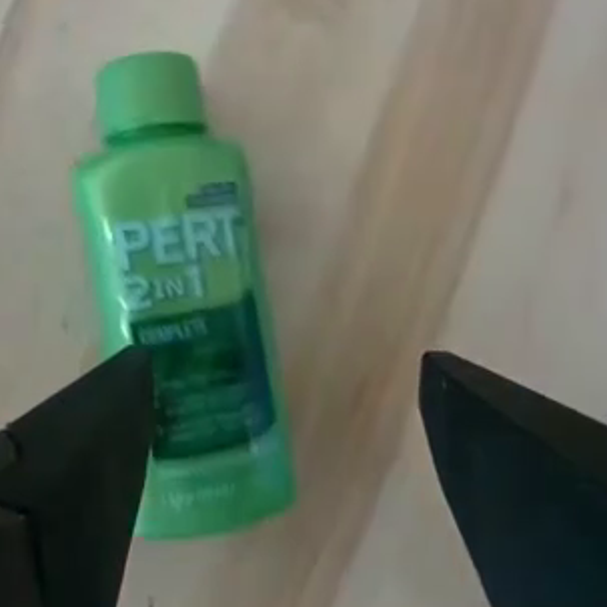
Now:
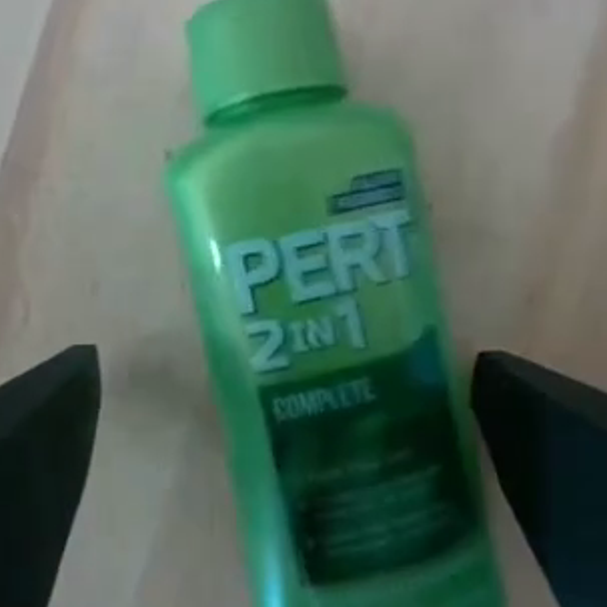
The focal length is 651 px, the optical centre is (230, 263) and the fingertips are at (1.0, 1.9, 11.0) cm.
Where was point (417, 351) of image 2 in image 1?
[240, 304]
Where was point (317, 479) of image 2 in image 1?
[167, 386]
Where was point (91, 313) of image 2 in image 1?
[8, 278]
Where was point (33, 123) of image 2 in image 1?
out of view
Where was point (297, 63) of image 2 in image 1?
[172, 106]
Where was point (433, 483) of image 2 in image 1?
[244, 394]
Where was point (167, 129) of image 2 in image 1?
[75, 144]
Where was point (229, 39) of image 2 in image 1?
[126, 86]
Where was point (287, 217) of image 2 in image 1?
[156, 208]
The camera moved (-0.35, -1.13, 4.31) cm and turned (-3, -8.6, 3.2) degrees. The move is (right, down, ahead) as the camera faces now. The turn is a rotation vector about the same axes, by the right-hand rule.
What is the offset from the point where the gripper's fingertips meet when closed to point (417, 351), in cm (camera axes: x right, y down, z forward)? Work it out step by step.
Same point in image 1: (240, 304)
Lens distortion: small
With the camera's turn undone = (240, 304) rotated by (3, 8.6, -3.2) degrees = (340, 267)
Shift in y = 267 - 351 = -84 px
Pixels from centre = 267 - 263 = 4 px
Depth = (focal length * move down - pixels from centre * move ahead) / shift = (651 * (-1.13) - 4 * 4.31) / (-84) = (-735.63 - 17.24) / (-84) = -752.87 / (-84) = 9.0 cm
Right of the camera = (x - centre x) * depth / focal length = (417 - 230) * 9.0 / 651 = 2.6 cm
Down from the camera = (y - centre y) * depth / focal length = (351 - 263) * 9.0 / 651 = 1.2 cm
From the fingertips = (right, down, depth) - fingertips = (2.6, 1.2, 9.0) - (1.0, 1.9, 11.0) = (1.6, -0.7, -2.0) cm
Would closing now pinch that exact spot? maybe
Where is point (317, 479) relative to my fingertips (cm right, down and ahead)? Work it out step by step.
Same point in image 1: (167, 386)
Lens distortion: small
With the camera's turn undone = (167, 386) rotated by (3, 8.6, -3.2) degrees = (271, 351)
Shift in y = 351 - 479 = -128 px
Pixels from centre = 351 - 263 = 88 px
Depth = (focal length * move down - pixels from centre * move ahead) / shift = (651 * (-1.13) - 88 * 4.31) / (-128) = (-735.63 - 379.28) / (-128) = -1114.91 / (-128) = 8.7 cm
Right of the camera = (x - centre x) * depth / focal length = (317 - 230) * 8.7 / 651 = 1.2 cm
Down from the camera = (y - centre y) * depth / focal length = (479 - 263) * 8.7 / 651 = 2.9 cm
From the fingertips = (right, down, depth) - fingertips = (1.2, 2.9, 8.7) - (1.0, 1.9, 11.0) = (0.2, 1.0, -2.3) cm
Would closing now pinch that exact spot? yes
